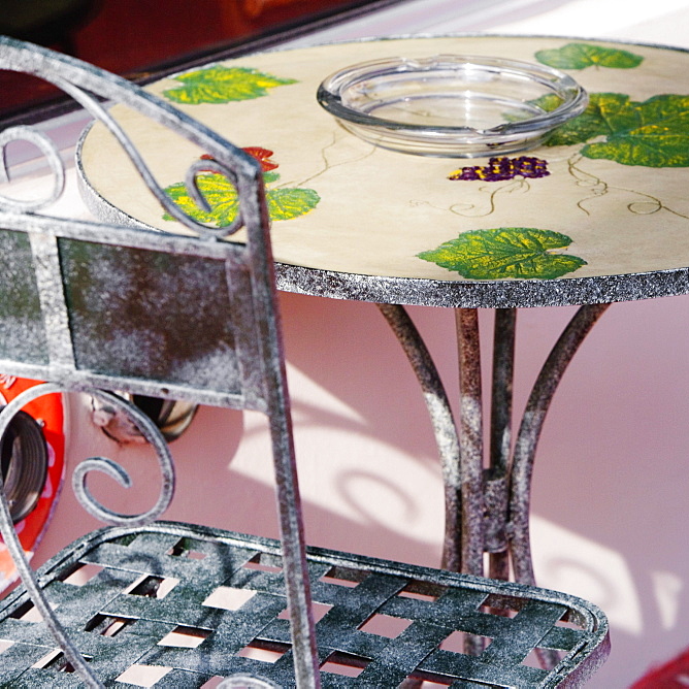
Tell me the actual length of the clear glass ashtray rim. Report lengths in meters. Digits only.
0.20
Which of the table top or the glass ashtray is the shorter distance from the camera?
table top
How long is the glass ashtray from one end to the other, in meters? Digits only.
0.21
